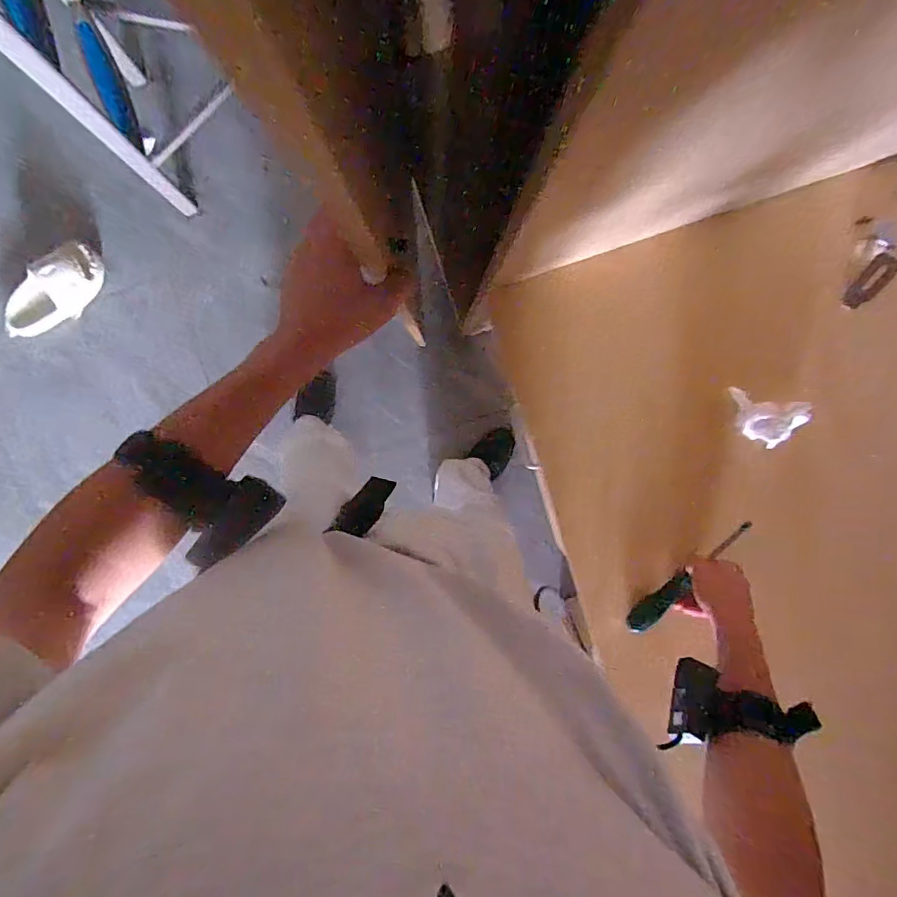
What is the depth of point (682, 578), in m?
0.61
